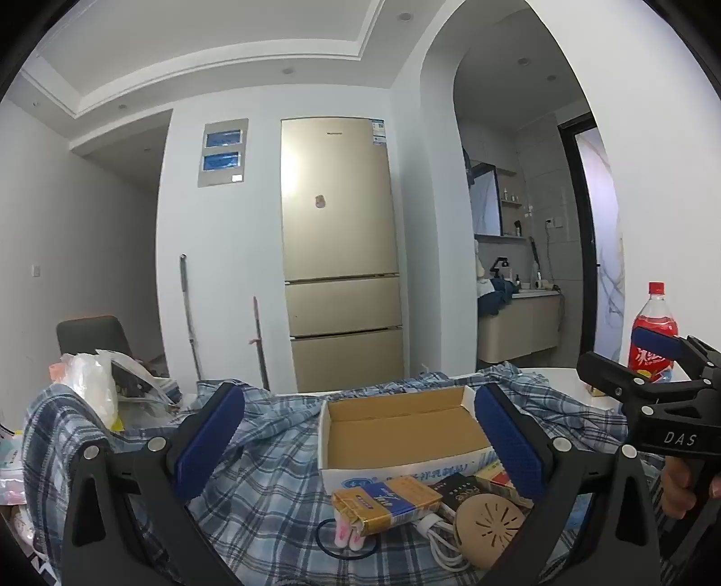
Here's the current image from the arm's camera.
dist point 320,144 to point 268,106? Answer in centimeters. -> 87.4 cm
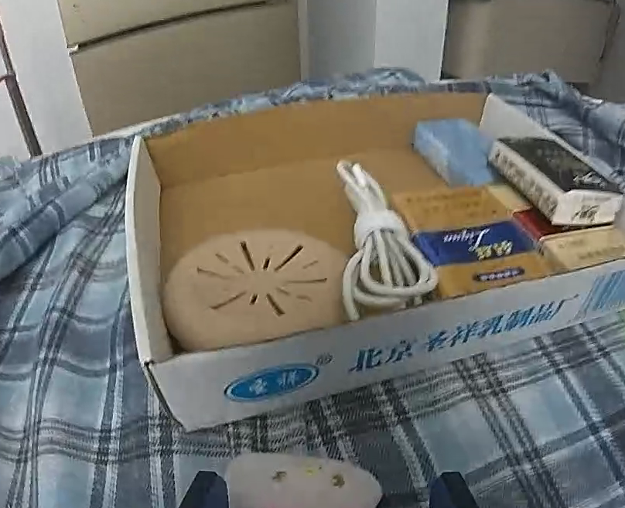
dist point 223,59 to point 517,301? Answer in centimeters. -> 102.9 cm
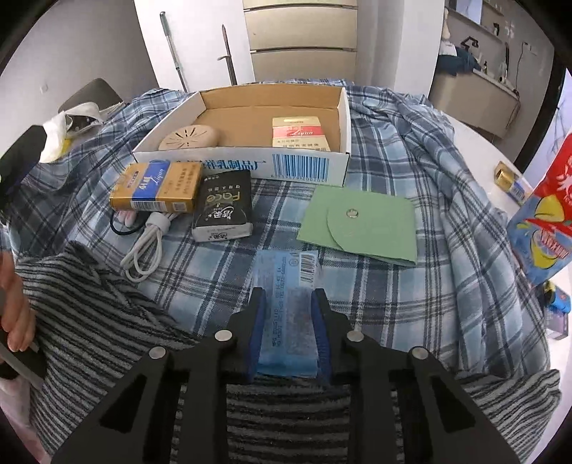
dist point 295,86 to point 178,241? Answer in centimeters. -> 26.9 cm
